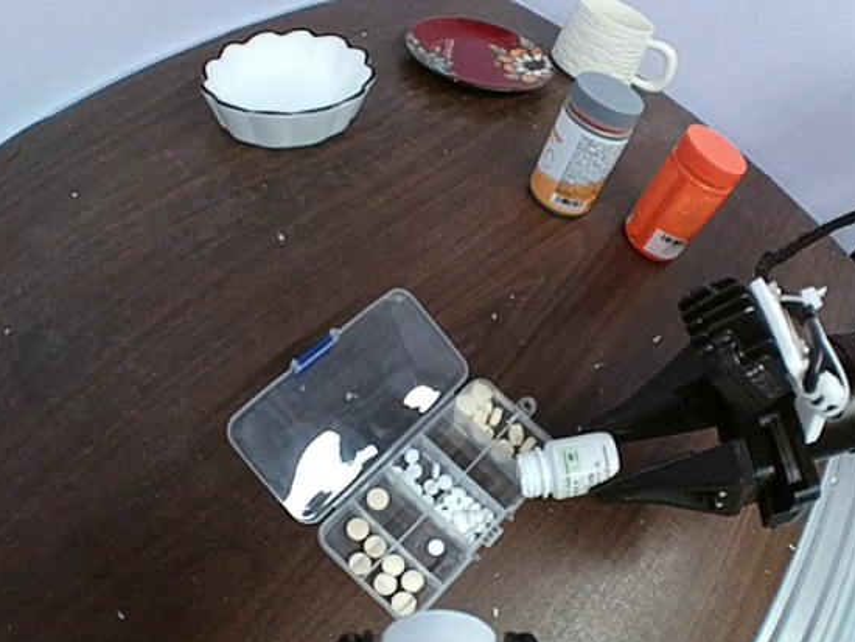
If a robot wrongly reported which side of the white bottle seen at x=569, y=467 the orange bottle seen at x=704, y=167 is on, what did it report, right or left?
left
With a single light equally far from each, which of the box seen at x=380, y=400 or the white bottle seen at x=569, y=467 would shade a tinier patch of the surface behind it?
the white bottle
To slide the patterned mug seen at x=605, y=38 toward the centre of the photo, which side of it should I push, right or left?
right
